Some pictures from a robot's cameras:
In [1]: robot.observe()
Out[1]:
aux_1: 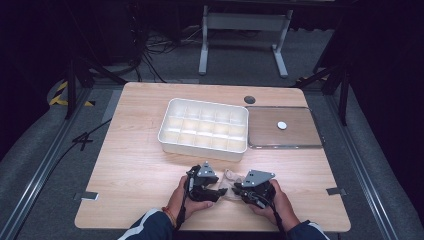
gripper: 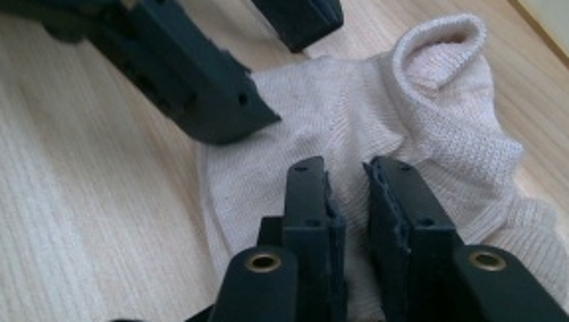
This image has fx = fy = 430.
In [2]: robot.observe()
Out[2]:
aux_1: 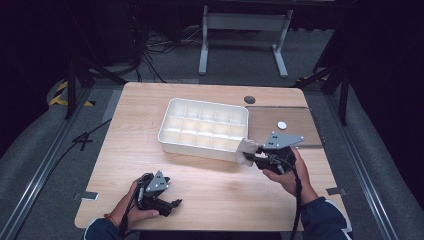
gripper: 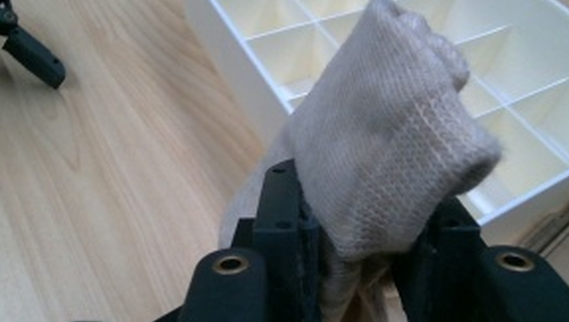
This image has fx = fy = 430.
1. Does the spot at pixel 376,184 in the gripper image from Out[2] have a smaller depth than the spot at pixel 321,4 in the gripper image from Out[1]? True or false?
true
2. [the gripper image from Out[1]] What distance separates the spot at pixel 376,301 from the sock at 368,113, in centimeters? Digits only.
4.1
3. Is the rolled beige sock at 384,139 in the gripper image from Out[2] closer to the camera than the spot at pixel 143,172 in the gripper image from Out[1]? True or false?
true
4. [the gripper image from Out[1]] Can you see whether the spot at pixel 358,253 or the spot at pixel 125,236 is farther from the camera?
spot at pixel 125,236
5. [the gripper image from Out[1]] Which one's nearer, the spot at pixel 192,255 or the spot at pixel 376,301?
spot at pixel 376,301
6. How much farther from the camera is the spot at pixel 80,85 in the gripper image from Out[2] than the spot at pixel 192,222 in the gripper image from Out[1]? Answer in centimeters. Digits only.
19.7
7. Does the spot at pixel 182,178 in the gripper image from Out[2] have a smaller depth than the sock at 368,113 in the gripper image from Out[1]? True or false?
false
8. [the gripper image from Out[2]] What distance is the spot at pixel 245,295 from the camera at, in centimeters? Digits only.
6.1
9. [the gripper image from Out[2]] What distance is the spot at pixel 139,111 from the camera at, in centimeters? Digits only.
29.9
